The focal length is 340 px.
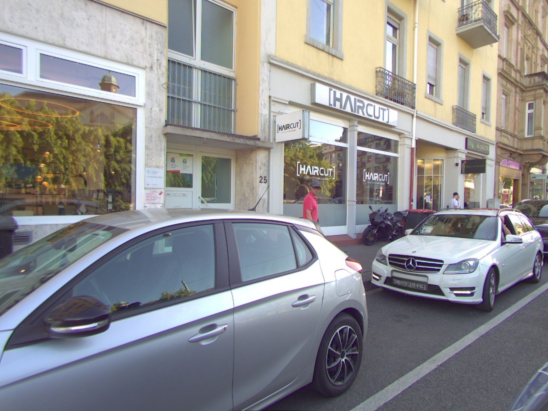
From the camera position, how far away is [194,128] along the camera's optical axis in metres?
6.42

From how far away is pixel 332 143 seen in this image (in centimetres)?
956

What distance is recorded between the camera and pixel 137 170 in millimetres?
6009

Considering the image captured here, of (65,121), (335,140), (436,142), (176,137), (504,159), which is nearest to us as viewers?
(176,137)

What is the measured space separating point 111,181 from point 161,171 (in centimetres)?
152

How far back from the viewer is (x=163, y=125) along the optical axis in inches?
245

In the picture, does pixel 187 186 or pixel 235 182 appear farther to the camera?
pixel 235 182

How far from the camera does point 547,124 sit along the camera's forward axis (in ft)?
71.0

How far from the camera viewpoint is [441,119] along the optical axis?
13371 millimetres

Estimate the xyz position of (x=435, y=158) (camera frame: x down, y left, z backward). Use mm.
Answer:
(-2275, -7982, -16803)

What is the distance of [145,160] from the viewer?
606cm

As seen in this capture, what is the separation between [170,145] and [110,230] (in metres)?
5.67

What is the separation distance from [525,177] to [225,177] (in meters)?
22.6

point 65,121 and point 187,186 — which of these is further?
point 65,121

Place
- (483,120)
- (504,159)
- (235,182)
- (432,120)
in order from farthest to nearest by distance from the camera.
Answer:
(504,159) > (483,120) > (432,120) > (235,182)

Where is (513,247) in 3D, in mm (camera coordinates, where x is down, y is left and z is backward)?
(651, -3922, -5547)

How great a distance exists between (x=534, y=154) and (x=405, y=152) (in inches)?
563

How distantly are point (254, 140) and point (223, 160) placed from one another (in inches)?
66.9

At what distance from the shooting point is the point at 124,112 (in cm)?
710

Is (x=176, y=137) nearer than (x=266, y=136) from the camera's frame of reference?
Yes

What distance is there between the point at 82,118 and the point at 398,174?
34.2ft

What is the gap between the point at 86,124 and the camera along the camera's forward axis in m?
9.68

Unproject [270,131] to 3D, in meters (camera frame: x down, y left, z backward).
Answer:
(-1.67, 0.10, -7.95)
